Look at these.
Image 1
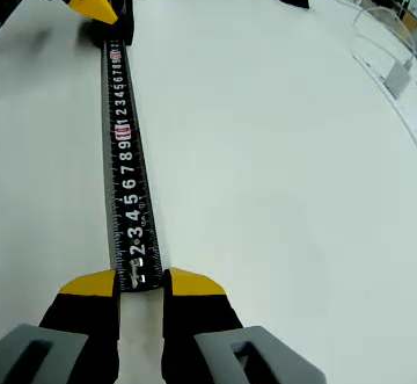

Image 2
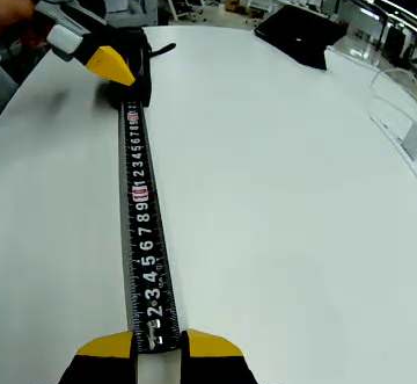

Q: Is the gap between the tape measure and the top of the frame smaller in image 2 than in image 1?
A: no
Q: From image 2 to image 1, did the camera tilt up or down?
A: down
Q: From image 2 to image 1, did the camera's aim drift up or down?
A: down
